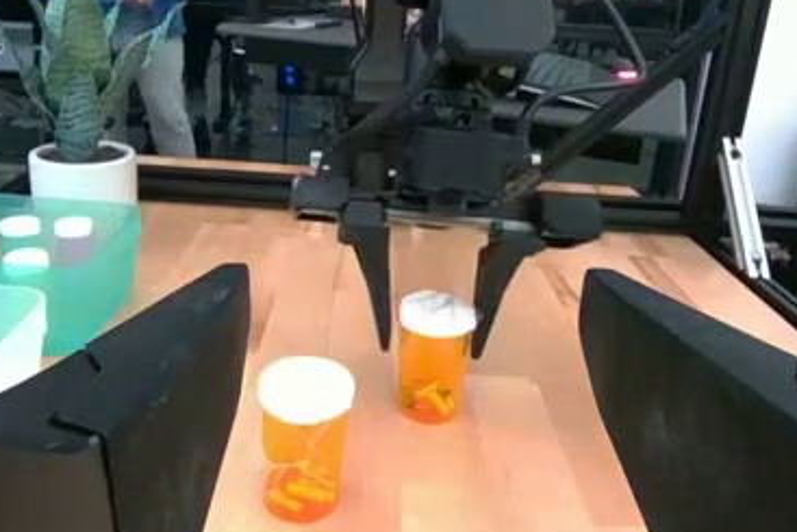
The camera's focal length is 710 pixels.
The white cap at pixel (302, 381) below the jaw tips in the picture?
Yes.

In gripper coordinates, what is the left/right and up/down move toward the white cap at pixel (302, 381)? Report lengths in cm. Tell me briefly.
Shift 3.7 centimeters to the left and 15.9 centimeters down.

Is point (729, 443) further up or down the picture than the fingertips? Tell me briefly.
Point (729, 443) is further down in the picture.

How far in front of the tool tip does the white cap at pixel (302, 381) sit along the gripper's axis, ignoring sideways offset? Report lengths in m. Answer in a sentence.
Ignoring sideways offset, the white cap at pixel (302, 381) is ahead of the fingertips along the tool axis by 0.199 meters.

